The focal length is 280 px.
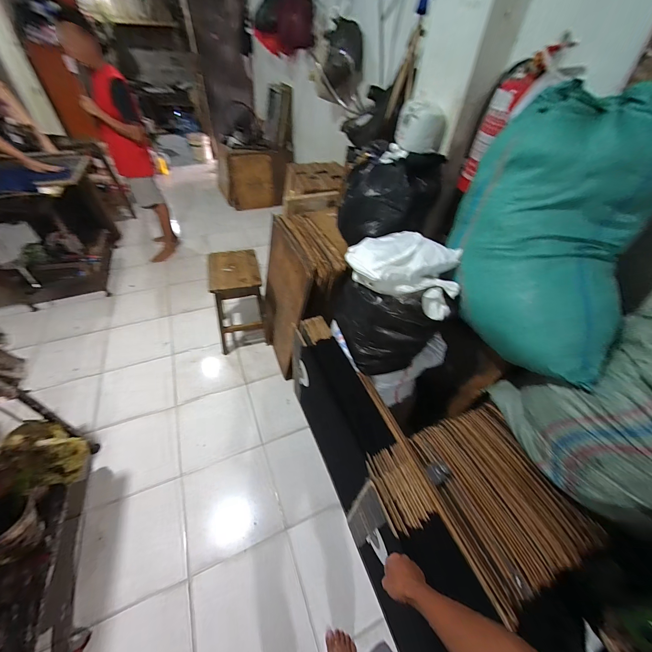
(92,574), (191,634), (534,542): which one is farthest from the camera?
(92,574)

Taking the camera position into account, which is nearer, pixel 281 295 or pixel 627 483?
pixel 627 483

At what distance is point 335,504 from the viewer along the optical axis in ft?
4.237

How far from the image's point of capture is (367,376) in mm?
1090

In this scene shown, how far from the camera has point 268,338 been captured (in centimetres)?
186.6

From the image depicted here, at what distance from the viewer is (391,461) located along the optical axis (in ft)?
2.895

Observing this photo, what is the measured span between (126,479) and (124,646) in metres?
0.595

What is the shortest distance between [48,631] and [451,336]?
1.898 metres

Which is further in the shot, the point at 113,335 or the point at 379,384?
the point at 113,335

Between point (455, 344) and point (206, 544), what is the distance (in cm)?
137.9

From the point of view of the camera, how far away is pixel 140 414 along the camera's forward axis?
5.244 feet

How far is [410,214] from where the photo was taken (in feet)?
4.058

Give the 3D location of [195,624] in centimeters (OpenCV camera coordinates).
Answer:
(-48.4, 110.7, 103.3)

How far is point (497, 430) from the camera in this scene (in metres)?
0.988

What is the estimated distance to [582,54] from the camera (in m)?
0.969

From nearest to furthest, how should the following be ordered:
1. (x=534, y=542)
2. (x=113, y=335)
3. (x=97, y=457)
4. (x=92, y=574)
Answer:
(x=534, y=542) → (x=92, y=574) → (x=97, y=457) → (x=113, y=335)

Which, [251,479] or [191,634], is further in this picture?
[251,479]

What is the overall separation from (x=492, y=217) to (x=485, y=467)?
0.792 meters

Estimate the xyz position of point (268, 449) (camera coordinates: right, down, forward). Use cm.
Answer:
(-30.7, 65.9, 148.4)

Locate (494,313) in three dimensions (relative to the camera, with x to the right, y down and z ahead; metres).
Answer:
(0.541, -0.041, 0.895)

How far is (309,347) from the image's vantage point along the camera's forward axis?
3.902 ft

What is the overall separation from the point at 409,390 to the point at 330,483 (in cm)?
60.2

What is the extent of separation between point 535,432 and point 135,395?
198.3 centimetres
